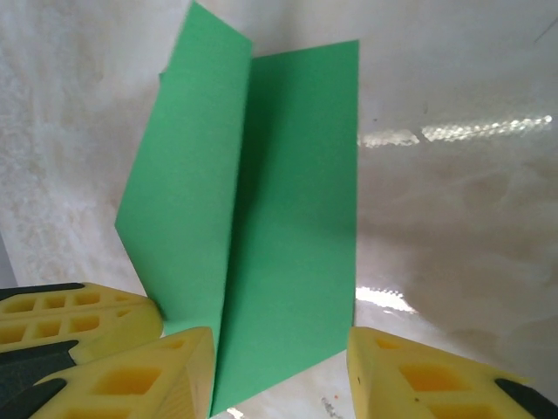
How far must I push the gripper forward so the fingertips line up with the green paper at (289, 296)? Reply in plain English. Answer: The forward offset of the green paper at (289, 296) from the gripper's fingertips along the approach axis is 3.3 cm.
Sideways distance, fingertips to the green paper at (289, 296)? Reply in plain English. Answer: The arm's lateral step to align the jaws with the green paper at (289, 296) is 0.3 cm right.
